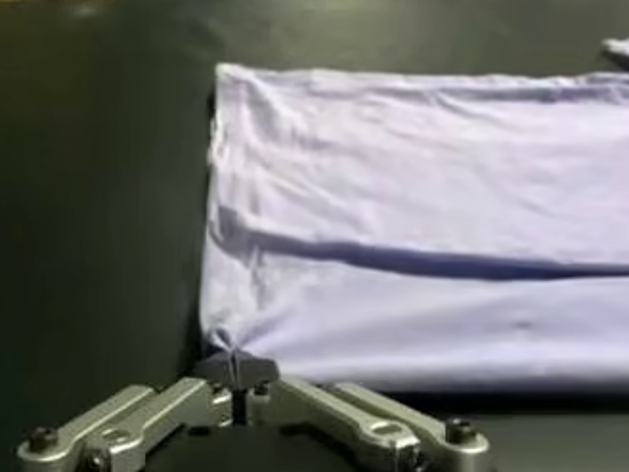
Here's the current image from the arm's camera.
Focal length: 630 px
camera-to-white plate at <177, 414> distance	white plate not visible
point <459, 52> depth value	21.6 inches
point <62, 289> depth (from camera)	11.0 inches
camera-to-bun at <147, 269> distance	not visible
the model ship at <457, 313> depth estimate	not in the image
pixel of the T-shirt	<513, 226>
